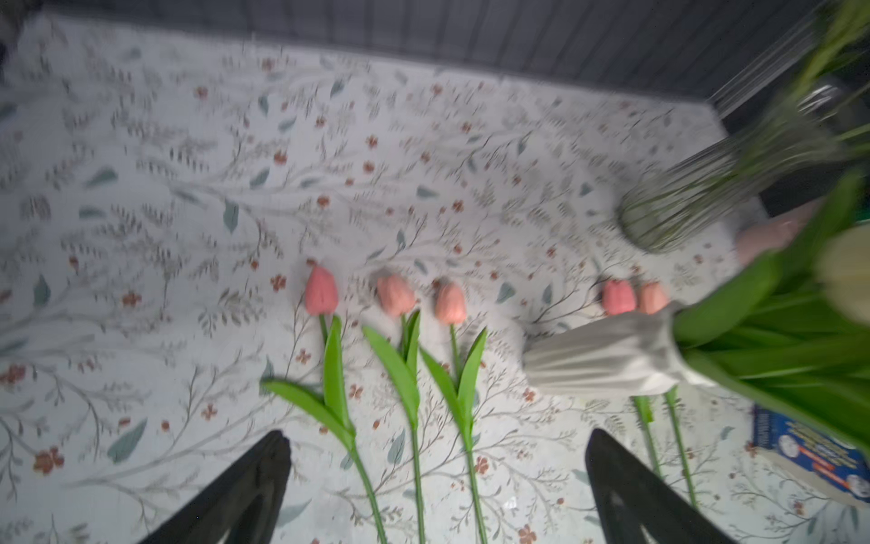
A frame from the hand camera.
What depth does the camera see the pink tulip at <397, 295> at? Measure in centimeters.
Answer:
31.9 centimeters
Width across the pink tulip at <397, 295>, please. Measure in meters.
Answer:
0.034 meters
